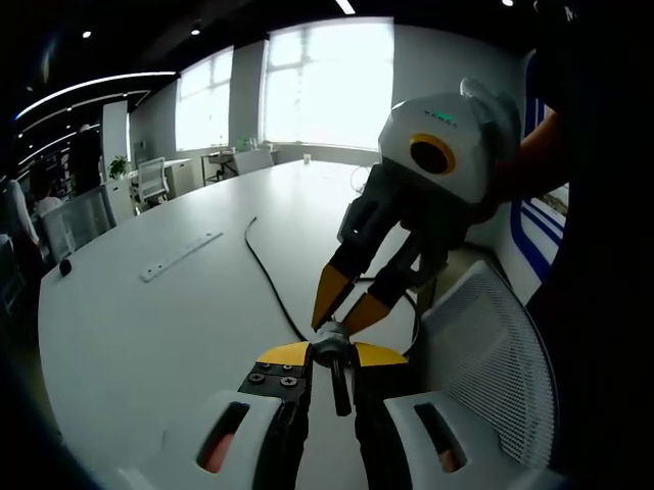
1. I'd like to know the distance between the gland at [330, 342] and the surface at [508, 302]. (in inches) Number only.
9.2
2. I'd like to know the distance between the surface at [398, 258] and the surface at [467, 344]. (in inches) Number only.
8.1
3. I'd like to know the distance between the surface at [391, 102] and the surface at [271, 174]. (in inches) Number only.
62.7
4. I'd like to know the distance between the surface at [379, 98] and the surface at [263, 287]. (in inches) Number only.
97.0
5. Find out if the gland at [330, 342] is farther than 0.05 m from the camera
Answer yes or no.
Yes.
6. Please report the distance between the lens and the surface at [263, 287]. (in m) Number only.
0.422
